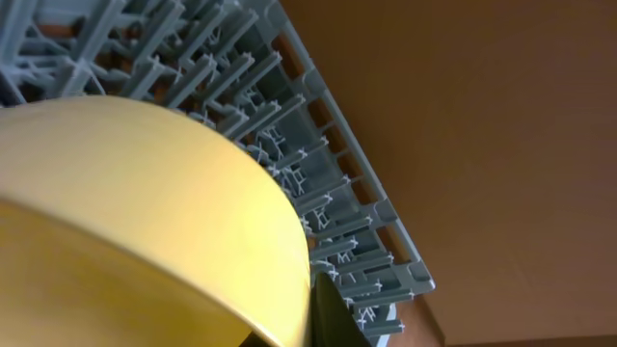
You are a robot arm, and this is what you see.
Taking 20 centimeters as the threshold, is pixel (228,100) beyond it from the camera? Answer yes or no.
yes
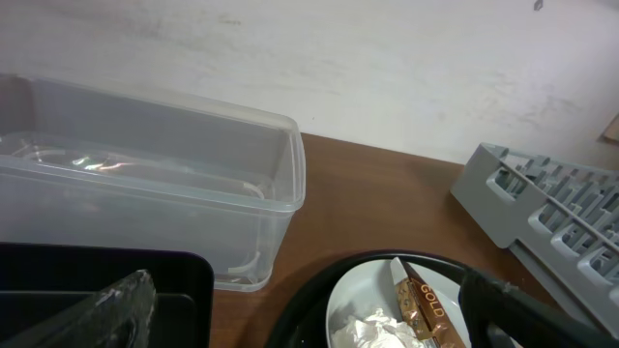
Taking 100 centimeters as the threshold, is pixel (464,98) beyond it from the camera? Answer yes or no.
no
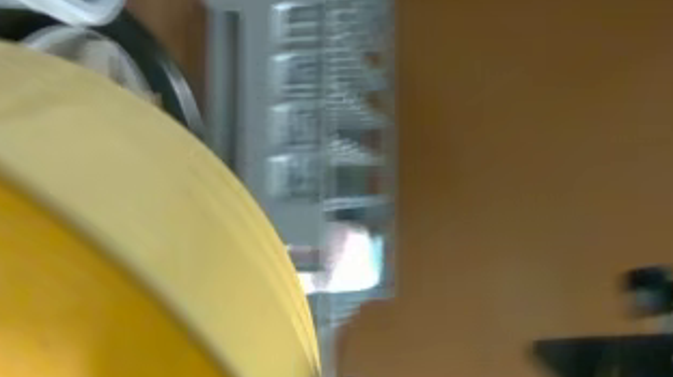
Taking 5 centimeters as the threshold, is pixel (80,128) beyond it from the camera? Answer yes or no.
yes
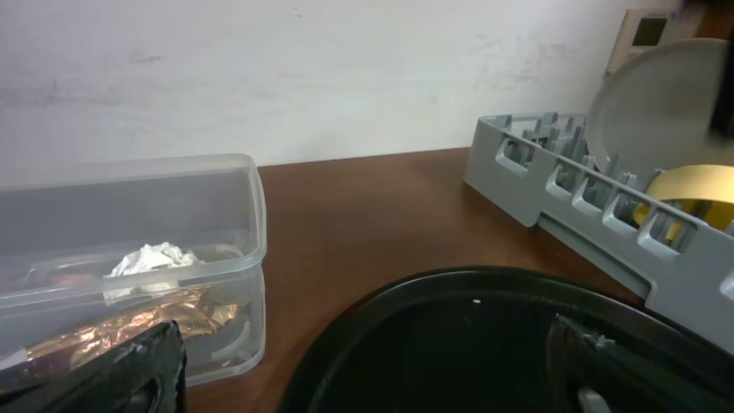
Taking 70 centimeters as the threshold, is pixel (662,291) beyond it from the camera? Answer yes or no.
no
